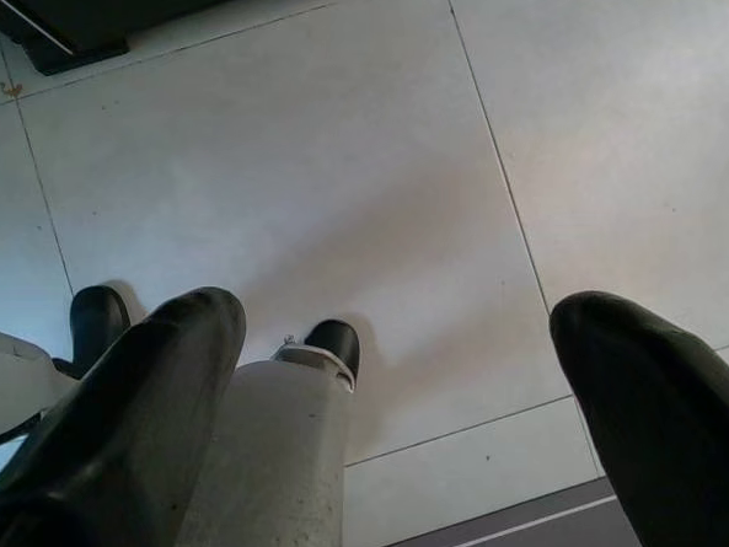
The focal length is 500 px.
Q1. What depth would a depth sensor at the camera report for point 368,530, in cm? Round it.
A1. 63cm.

Q2. How far off is point 509,473 from point 531,234, in cm? Round it.
A2. 30cm.

Q3. Point to a white tiled floor, then give the depth in cm.
A3. 334,155, 61cm

